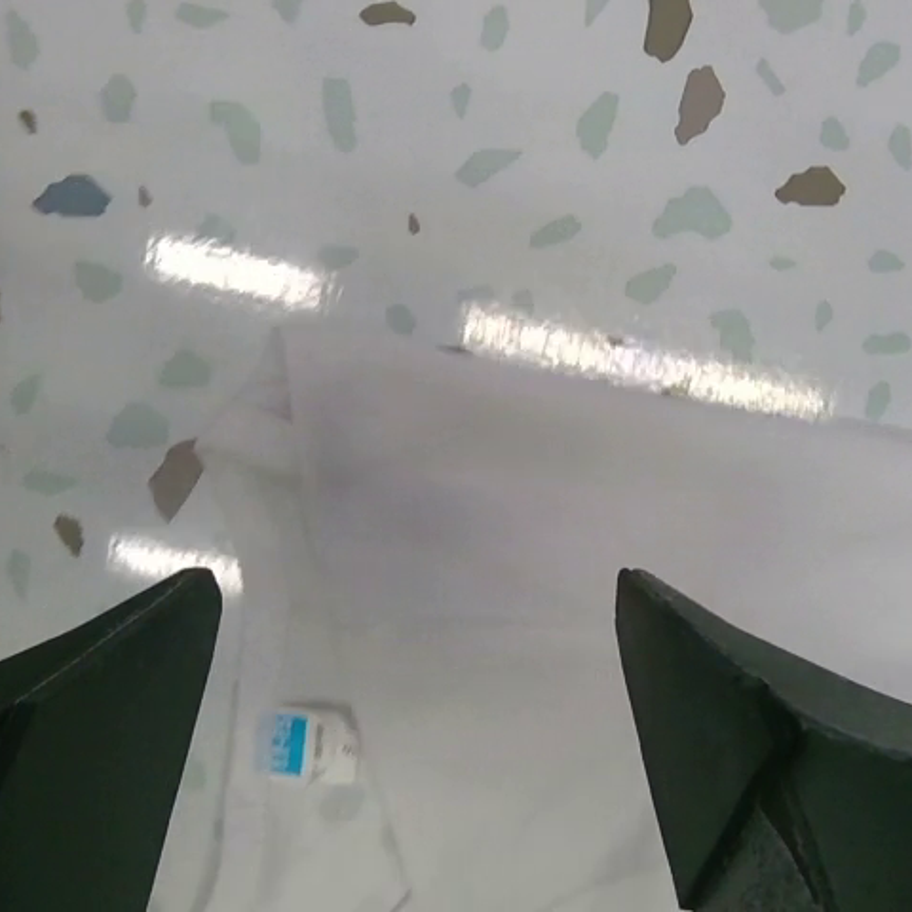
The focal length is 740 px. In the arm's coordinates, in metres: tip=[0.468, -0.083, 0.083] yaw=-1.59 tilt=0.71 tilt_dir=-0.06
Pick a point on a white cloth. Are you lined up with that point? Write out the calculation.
White cloth: pixel (470, 498)
Spot straight below the gripper: (415, 516)
Error right in the picture ~ 0.016 m
Error up in the picture ~ 0.005 m
Picture right, in the arm's axes = (cos(yaw), sin(yaw)) = (cos(-1.59), sin(-1.59)) = (-0.019, -1.000)
Picture up, in the arm's axes = (-sin(yaw), cos(yaw)) = (1.000, -0.019)
Move = error right * picture right + error up * picture up = 0.016 * (-0.019, -1.000) + 0.005 * (1.000, -0.019) = (0.005, -0.016) m
Target = tip + move = (0.468, -0.083) + (0.005, -0.016) = (0.473, -0.099) m
Distance to move = sqrt(0.005**2 + (-0.016)**2) = 0.017 m
Lined up (within 0.02 m)? 0.017 < 0.02, so yes
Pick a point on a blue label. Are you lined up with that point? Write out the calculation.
Blue label: pixel (287, 751)
Spot straight below the gripper: (415, 516)
Error right in the picture ~ -0.039 m
Error up in the picture ~ -0.073 m
Picture right, in the arm's axes = (cos(yaw), sin(yaw)) = (cos(-1.59), sin(-1.59)) = (-0.019, -1.000)
Picture up, in the arm's axes = (-sin(yaw), cos(yaw)) = (1.000, -0.019)
Move = error right * picture right + error up * picture up = -0.039 * (-0.019, -1.000) + (-0.073) * (1.000, -0.019) = (-0.072, 0.040) m
Target = tip + move = (0.468, -0.083) + (-0.072, 0.040) = (0.396, -0.043) m
Distance to move = sqrt((-0.072)**2 + 0.040**2) = 0.082 m
Lined up (within 0.02 m)? 0.082 >= 0.02, so no
